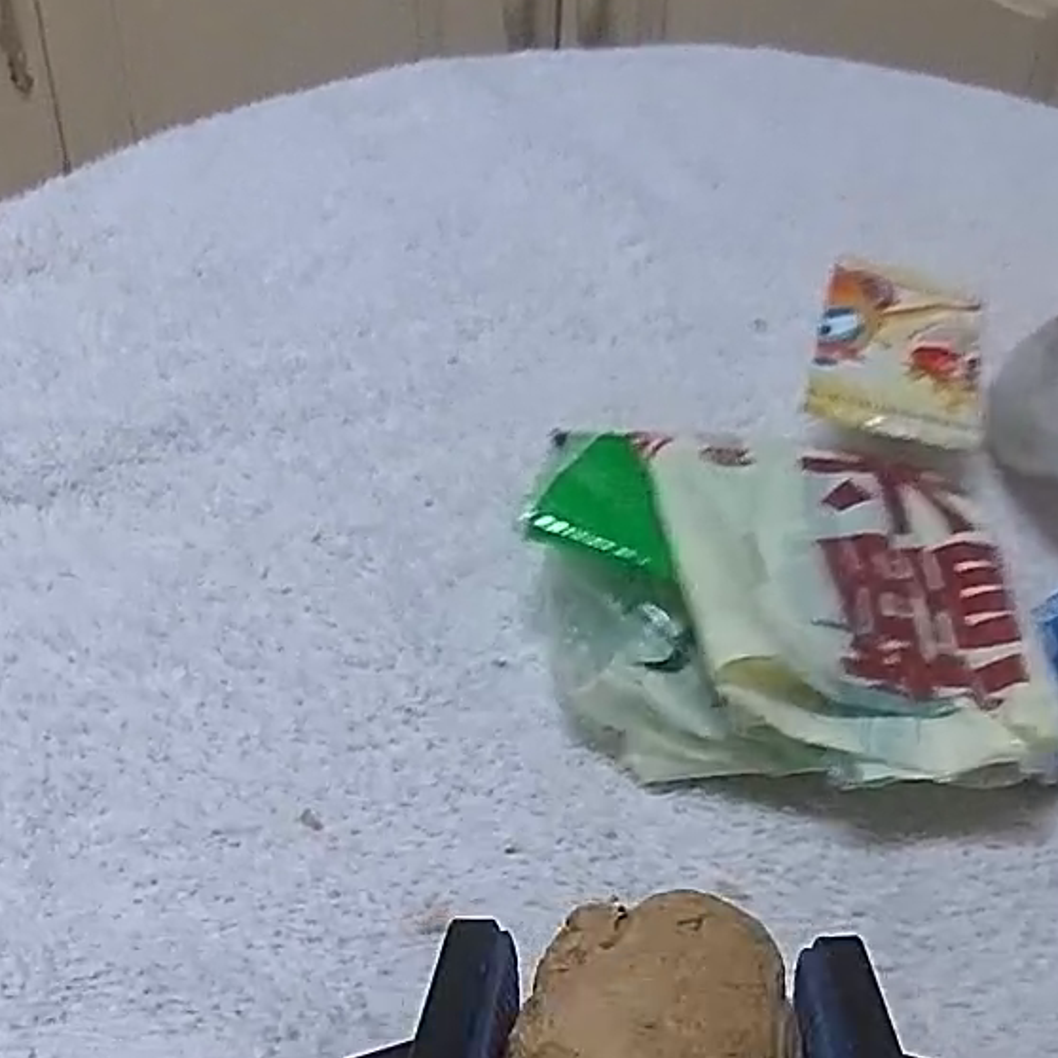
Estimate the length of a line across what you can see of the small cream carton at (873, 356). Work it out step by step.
Real size ≈ 3.3 cm
Endpoints: (812, 343), (981, 380)
Size in the image = √((981 - 812)² + (380 - 343)²) = 173 px
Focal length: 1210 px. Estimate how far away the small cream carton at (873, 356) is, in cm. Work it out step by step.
Depth = focal length × real size / size in the image = 1210 × 3.3 / 173 = 23.1 cm
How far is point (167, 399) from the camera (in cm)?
22.7
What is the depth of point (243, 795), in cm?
17.0
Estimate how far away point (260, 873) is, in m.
0.163
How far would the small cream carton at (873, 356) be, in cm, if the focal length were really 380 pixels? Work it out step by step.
Depth = focal length × real size / size in the image = 380 × 3.3 / 173 = 7.2 cm
